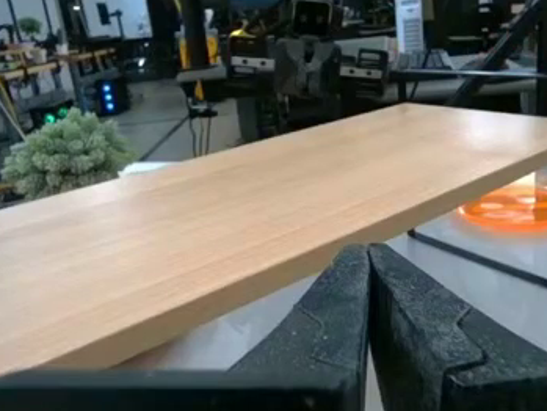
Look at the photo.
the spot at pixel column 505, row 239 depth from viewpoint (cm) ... 51.6
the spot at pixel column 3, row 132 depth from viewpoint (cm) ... 448.2
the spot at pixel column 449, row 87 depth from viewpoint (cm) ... 102.6
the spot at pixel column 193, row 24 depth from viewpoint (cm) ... 112.2
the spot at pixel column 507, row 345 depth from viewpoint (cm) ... 6.2
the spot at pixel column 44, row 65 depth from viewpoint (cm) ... 425.9
